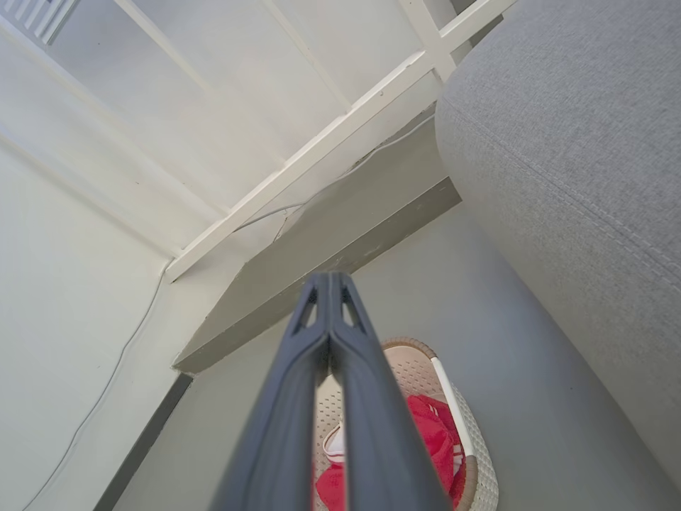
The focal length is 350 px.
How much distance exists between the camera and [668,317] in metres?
0.17

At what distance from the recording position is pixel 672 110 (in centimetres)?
18.6

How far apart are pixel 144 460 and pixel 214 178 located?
801 millimetres

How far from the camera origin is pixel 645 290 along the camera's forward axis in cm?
17.8

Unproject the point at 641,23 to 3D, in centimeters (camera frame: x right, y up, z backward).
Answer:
(19.7, 15.2, -22.7)

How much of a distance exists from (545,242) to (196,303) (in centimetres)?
93.6

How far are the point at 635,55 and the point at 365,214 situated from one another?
59.9 cm

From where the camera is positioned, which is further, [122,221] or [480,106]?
[122,221]

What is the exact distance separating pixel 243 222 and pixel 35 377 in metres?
0.60

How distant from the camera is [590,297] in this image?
0.22 m

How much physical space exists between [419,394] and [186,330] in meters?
0.73

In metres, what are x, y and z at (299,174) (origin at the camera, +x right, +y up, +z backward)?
(-0.094, 0.188, -0.800)

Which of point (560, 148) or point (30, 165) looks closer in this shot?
point (560, 148)

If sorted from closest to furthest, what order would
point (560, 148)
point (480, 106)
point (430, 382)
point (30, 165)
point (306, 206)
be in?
point (560, 148) < point (480, 106) < point (430, 382) < point (30, 165) < point (306, 206)

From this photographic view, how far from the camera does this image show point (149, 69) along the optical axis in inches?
31.45

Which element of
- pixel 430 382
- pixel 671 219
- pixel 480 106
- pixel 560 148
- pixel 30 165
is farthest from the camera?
pixel 30 165

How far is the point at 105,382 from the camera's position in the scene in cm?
83.8

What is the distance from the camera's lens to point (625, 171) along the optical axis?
19.6cm

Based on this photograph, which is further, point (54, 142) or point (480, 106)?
point (54, 142)

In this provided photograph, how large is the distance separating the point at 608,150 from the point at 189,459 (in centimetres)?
94.3

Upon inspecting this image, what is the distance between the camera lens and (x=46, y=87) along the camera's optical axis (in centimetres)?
71.8

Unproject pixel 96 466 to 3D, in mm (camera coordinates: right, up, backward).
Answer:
(-628, -546, -834)

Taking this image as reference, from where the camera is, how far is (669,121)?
7.27 inches
